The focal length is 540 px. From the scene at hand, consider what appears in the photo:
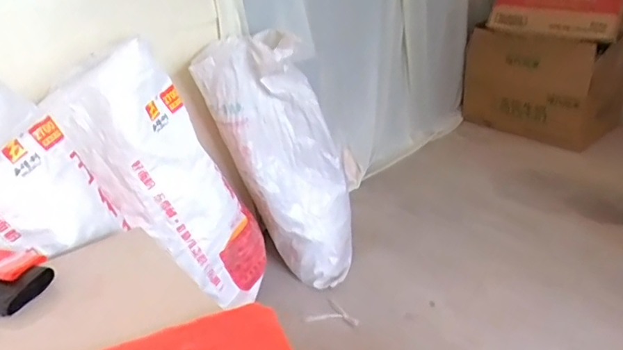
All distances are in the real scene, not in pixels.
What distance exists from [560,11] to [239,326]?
3.966 feet

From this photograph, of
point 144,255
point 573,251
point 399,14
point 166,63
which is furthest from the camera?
point 399,14

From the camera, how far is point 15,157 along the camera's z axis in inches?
36.28

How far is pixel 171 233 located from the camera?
3.836 feet

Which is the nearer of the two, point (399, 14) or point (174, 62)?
point (174, 62)

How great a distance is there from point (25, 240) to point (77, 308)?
0.19 m

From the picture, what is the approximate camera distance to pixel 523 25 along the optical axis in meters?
1.62

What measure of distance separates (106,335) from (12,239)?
250 mm

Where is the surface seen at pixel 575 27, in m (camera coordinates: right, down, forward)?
(0.714, -0.400, 1.450)

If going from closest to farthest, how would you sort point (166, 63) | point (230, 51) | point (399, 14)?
point (230, 51), point (166, 63), point (399, 14)

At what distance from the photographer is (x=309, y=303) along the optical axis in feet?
4.54

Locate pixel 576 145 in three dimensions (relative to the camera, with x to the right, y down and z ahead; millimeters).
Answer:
(1020, -114, 2060)

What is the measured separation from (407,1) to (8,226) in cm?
158.2

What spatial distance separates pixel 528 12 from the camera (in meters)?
1.53

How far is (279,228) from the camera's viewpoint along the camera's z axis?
1.42 meters

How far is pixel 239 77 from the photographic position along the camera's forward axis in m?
1.20

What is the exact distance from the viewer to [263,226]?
151.8 cm

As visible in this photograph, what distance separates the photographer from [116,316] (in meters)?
0.87

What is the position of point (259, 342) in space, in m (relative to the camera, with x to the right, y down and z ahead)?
(-0.066, 0.215, 0.686)

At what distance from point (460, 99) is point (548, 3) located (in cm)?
91.6

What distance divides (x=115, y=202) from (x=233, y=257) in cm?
31.1

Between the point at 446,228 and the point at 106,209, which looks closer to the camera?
the point at 106,209

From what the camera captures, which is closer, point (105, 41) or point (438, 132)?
point (105, 41)
